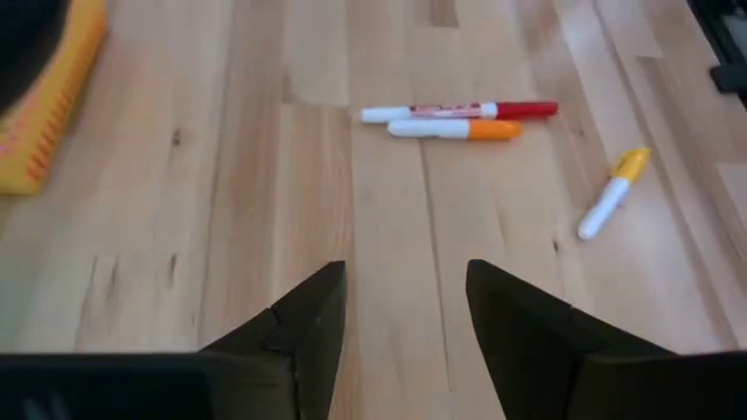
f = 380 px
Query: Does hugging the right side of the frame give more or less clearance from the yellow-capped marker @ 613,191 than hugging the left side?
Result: less
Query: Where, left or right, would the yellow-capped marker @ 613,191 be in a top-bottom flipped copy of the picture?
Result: right
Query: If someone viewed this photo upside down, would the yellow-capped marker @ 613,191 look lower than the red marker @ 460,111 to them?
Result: no
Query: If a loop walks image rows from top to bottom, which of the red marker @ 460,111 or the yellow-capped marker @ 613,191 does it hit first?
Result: the red marker
